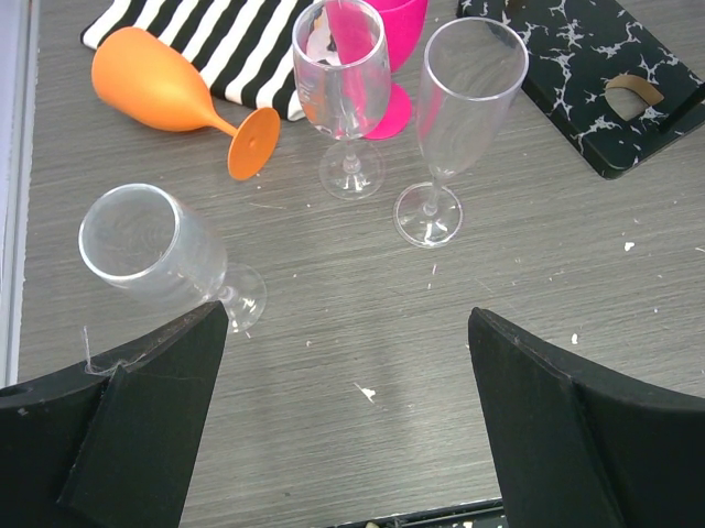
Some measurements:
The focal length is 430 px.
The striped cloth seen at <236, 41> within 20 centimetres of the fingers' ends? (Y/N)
N
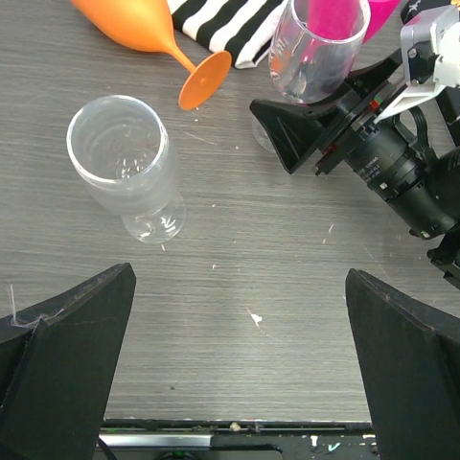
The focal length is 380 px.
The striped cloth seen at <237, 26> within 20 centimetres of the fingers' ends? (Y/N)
N
